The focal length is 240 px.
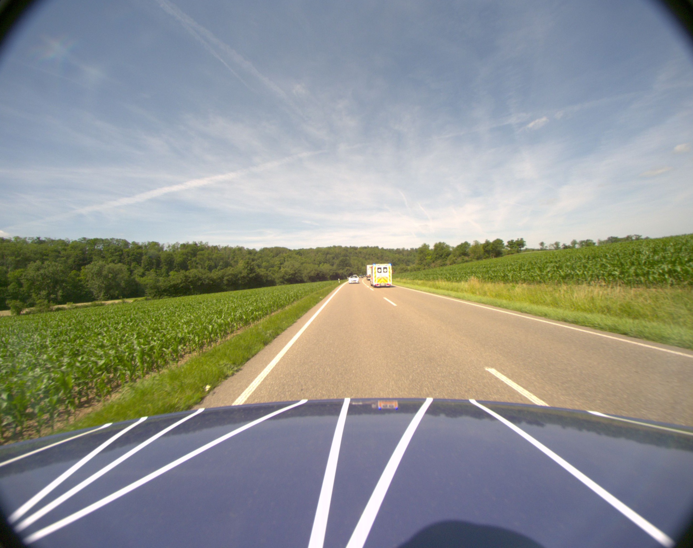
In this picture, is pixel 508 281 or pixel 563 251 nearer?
pixel 508 281

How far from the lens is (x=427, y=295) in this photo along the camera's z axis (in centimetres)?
1784

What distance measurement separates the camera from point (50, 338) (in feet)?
38.7

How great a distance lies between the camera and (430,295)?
17.4m

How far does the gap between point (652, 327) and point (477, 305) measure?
552 centimetres

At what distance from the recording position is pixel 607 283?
10.9 m

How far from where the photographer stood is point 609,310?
739 centimetres

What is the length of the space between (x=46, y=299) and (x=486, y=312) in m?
83.1

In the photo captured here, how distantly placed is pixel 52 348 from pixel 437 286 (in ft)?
79.2

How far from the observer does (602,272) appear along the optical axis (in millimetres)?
11808

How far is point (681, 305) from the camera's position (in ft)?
21.6

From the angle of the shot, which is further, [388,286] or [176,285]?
[176,285]

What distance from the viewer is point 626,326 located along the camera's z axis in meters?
5.86

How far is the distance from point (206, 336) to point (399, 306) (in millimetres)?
8394

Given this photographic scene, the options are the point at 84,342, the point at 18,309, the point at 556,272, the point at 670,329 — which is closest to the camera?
the point at 670,329

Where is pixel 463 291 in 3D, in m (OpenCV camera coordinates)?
(8.46, 1.07, 17.85)

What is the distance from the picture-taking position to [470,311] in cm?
1001

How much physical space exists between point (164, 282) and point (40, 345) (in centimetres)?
7754

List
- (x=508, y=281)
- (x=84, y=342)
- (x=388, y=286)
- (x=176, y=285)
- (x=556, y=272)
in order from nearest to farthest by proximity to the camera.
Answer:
(x=84, y=342)
(x=556, y=272)
(x=508, y=281)
(x=388, y=286)
(x=176, y=285)

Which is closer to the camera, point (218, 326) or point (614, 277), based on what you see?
point (218, 326)

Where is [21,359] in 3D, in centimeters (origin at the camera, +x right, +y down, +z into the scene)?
(-1092, 276, 815)

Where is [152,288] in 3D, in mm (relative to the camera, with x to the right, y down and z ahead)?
(-57476, 3504, 71545)

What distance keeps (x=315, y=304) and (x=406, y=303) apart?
5041mm
